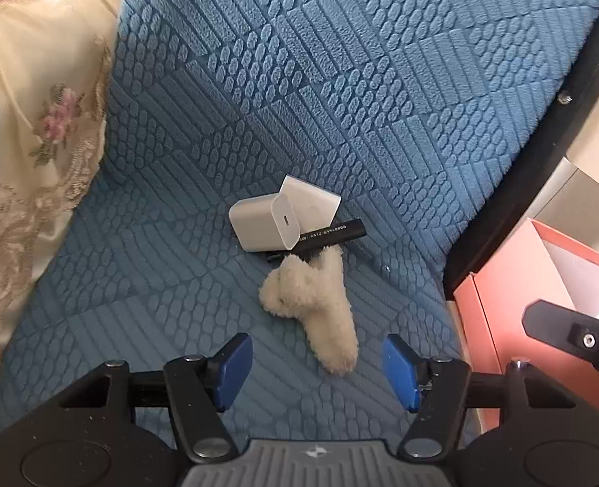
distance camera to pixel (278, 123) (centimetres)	29.2
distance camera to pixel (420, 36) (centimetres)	23.2
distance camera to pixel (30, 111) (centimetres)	17.6
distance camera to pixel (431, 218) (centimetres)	34.4
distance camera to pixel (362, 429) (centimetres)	23.3
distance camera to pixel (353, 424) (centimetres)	23.4
